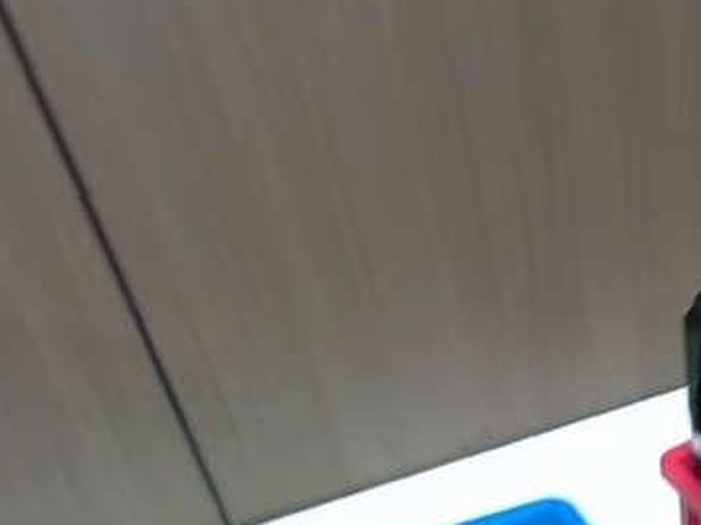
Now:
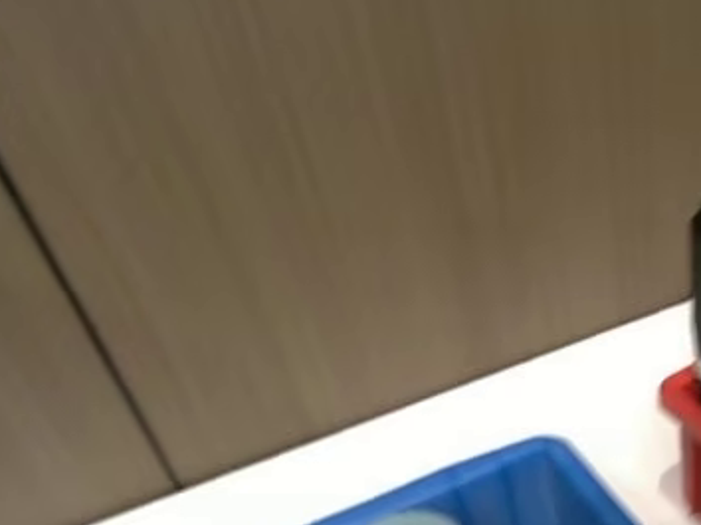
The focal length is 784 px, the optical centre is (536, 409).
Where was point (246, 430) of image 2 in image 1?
[293, 481]
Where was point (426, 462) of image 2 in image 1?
[452, 517]
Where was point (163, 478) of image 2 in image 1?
[217, 520]
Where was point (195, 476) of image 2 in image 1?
[245, 520]
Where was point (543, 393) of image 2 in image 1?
[563, 459]
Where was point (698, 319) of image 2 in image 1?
[691, 400]
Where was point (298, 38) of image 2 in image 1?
[360, 146]
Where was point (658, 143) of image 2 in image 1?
[676, 238]
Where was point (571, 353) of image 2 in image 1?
[591, 424]
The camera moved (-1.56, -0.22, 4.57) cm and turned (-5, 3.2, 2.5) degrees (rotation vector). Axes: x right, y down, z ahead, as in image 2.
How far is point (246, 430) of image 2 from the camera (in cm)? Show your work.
Match in image 1: (293, 481)
Lens distortion: small
Without the rotation = (293, 481) rotated by (5, -3.2, -2.5) degrees = (247, 425)
Shift in y = 425 - 430 = -5 px, too small to triangulate
Estimated depth ≈ 46.6 cm
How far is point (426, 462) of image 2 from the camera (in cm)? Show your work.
Match in image 1: (452, 517)
Lens distortion: small
Without the rotation = (452, 517) rotated by (5, -3.2, -2.5) degrees = (412, 453)
Shift in x = 412 - 426 = -14 px
Pixels from centre = 412 - 536 = -124 px
Depth = (focal length × move right - pixels from centre × move ahead) / shift = (784 × (-1.56) - (-124) × 4.57) / (-14) = (-1223.04 - (-566.68)) / (-14) = -656.36 / (-14) = 46.9 cm
